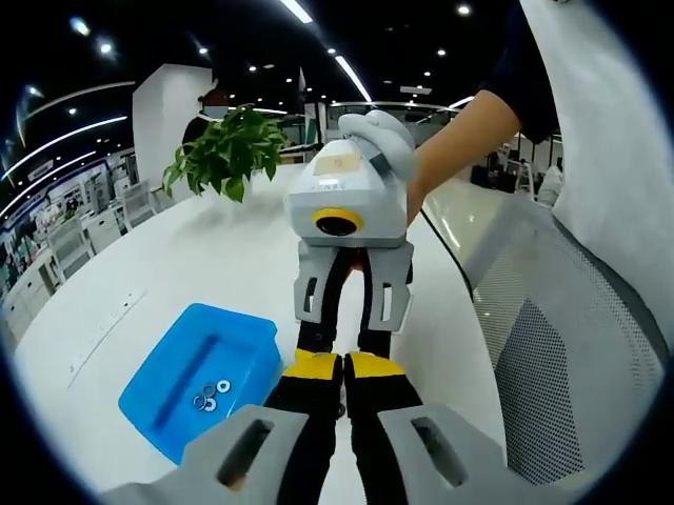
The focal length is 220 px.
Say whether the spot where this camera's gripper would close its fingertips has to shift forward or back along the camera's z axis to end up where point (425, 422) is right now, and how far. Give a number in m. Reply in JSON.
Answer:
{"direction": "back", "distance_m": 0.066}

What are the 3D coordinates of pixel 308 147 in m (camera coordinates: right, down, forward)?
(-0.304, -0.955, 1.835)

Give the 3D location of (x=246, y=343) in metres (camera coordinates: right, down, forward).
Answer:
(-0.107, 0.102, 0.221)

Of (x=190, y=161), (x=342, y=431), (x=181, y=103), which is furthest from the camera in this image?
(x=181, y=103)

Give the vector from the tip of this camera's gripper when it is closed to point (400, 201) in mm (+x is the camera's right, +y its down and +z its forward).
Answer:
(31, -89, 11)

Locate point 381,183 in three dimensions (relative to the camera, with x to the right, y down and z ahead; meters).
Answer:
(0.021, -0.036, 0.111)

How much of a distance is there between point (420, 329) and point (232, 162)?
57.0 cm

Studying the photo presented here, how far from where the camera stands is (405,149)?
10.9 centimetres

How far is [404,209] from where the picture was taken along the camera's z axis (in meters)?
0.129

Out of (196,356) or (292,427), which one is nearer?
(292,427)

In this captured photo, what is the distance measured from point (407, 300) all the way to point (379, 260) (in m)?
0.034

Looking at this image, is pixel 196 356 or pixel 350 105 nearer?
pixel 196 356

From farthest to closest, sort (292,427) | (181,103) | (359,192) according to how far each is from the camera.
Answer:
1. (181,103)
2. (359,192)
3. (292,427)

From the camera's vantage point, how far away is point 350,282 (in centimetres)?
34.0

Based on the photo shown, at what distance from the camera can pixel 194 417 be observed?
0.452ft

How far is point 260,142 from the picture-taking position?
53.5 cm

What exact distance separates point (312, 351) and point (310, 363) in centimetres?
5.8

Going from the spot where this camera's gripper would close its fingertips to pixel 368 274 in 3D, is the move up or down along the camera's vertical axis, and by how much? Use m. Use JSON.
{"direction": "up", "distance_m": 0.044}

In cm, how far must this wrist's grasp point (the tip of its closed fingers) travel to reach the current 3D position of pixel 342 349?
12.5

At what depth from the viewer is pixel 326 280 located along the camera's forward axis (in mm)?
163

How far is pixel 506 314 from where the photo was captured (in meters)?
0.252

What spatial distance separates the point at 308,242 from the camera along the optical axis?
16.6cm

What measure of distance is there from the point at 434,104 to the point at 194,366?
651.7 centimetres

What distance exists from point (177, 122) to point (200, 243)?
3.025 m

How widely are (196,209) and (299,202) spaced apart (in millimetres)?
892

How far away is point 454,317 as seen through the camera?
0.260 meters

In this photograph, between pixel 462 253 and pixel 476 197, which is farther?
pixel 476 197
